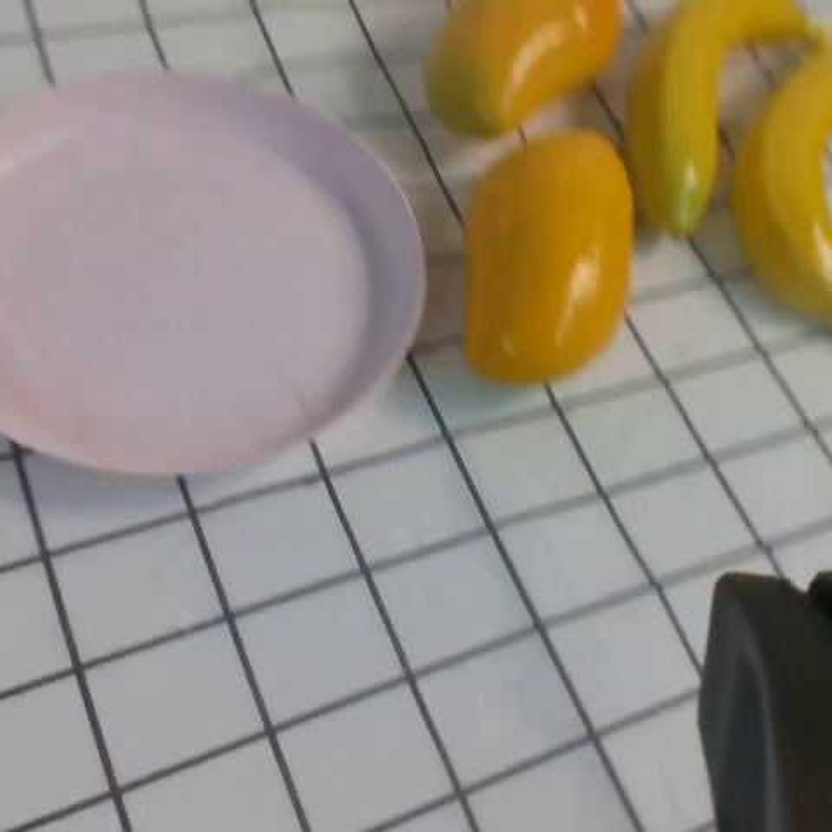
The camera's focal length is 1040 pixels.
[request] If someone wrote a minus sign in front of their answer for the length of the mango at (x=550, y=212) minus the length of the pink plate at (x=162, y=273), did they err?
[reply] No.
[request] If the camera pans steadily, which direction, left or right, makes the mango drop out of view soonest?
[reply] Left.
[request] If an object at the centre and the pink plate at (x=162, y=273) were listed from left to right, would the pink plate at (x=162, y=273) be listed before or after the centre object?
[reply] Before.
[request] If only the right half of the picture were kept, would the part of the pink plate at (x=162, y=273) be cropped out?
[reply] Yes.
